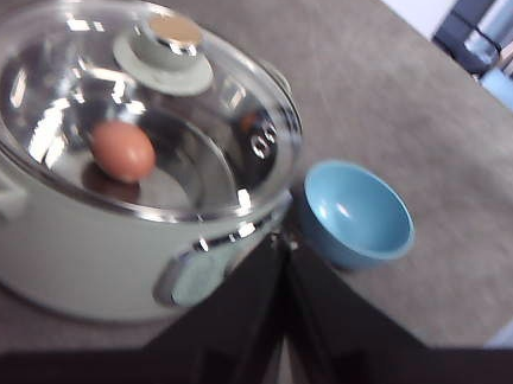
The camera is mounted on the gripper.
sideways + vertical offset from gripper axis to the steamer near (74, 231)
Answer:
119 mm to the left, 87 mm down
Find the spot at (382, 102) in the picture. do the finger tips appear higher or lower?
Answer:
lower
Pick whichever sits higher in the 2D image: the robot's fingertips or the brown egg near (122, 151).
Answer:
the brown egg near (122, 151)
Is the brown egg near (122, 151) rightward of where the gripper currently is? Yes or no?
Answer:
no
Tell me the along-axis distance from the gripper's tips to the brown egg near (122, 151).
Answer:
269 mm
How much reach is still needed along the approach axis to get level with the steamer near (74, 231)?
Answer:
156 mm
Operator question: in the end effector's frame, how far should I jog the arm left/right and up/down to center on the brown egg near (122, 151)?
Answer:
123 mm to the left, 83 mm down
